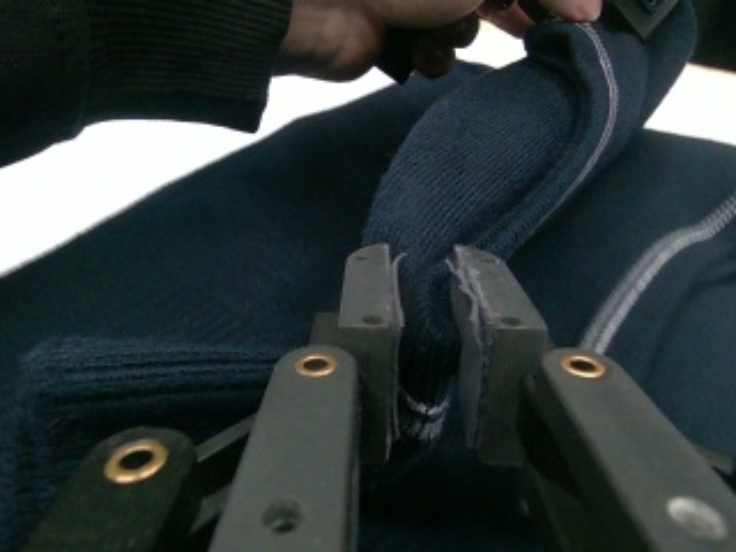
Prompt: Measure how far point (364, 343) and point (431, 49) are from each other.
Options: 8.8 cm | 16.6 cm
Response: 16.6 cm

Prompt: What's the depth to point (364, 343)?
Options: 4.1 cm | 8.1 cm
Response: 8.1 cm

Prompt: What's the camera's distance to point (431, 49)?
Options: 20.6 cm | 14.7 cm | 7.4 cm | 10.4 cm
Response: 20.6 cm

